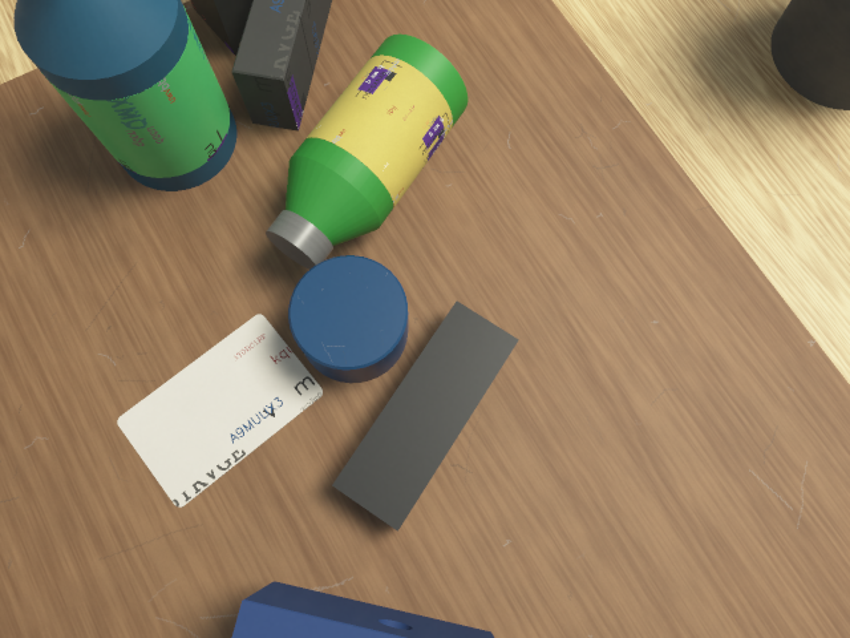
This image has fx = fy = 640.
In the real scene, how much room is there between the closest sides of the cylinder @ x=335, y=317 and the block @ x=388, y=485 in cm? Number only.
1

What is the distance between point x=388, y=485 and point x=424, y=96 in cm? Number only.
18

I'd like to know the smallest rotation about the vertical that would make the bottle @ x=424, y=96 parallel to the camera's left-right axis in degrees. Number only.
57

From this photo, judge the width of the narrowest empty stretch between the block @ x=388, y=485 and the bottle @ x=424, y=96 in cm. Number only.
5

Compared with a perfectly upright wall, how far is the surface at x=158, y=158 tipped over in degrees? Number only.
0

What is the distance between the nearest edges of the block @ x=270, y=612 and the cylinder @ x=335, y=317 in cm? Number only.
10

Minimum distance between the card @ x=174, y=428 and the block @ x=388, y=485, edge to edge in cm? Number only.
3

